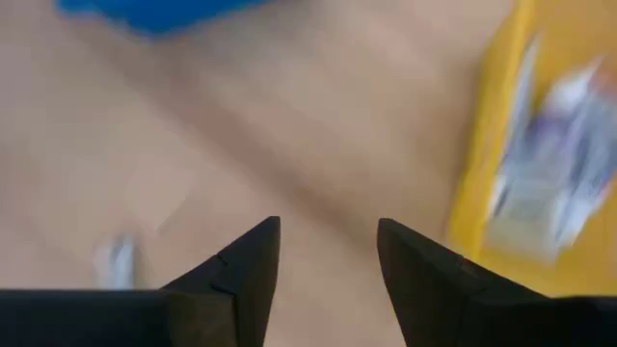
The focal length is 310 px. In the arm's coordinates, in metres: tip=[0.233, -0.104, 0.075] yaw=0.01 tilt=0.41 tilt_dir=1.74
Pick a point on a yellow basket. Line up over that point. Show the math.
Yellow basket: at (575, 23)
Spot straight below the gripper: (332, 210)
Error right in the image ≈ 0.148 m
Error up in the image ≈ 0.115 m
Image right, in the arm's axes = (cos(yaw), sin(yaw)) = (cos(0.01), sin(0.01)) = (1.000, 0.010)
Image up, in the arm's axes = (-sin(yaw), cos(yaw)) = (-0.010, 1.000)
Move = error right · image right + error up · image up = 0.148 · (1.000, 0.010) + 0.115 · (-0.010, 1.000) = (0.147, 0.116) m
Goal = tip + move = (0.233, -0.104) + (0.147, 0.116) = (0.380, 0.012) m
Length of the move = √(0.147² + 0.116²) = 0.187 m
Lined up already (within 0.02 m)? 0.187 ≥ 0.02, so no
